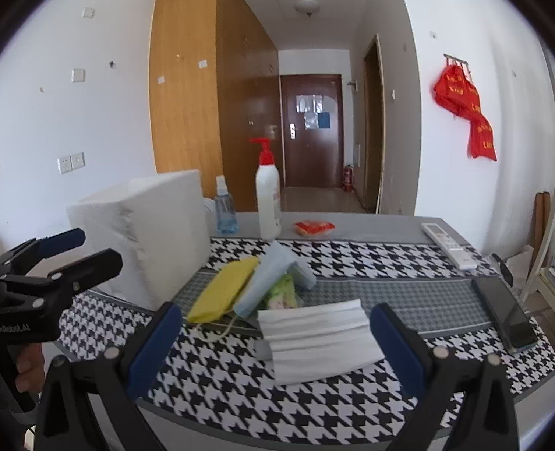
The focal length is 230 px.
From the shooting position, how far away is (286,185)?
3965mm

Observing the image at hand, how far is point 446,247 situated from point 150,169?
1773mm

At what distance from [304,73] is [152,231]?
3.922 meters

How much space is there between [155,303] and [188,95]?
4.933 ft

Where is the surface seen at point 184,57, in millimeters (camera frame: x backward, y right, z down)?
(-1160, -640, -1193)

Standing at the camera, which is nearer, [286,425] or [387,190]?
[286,425]

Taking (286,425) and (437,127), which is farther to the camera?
(437,127)

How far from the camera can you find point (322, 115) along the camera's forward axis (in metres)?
3.390

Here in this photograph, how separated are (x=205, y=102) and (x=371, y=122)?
1.952m

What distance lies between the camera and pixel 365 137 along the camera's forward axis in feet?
8.326

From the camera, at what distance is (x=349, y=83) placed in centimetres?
283.5

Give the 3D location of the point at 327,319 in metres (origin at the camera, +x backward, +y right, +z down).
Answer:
(-0.214, 0.052, 0.096)

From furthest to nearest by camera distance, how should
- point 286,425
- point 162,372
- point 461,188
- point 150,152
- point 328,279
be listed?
point 150,152
point 461,188
point 328,279
point 162,372
point 286,425

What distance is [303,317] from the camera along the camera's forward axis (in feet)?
0.701

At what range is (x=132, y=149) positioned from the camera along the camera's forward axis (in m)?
1.256

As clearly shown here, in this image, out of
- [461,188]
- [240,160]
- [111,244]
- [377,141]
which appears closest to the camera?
[111,244]

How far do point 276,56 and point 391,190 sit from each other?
287.4cm

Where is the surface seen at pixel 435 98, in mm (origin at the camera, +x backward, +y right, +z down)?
(-909, 910, -752)

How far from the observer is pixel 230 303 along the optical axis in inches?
9.51

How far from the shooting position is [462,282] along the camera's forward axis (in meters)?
0.270

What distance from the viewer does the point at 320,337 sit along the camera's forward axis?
20.1 centimetres

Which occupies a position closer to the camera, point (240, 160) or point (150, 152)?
point (150, 152)

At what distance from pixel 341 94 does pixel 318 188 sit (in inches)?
67.40
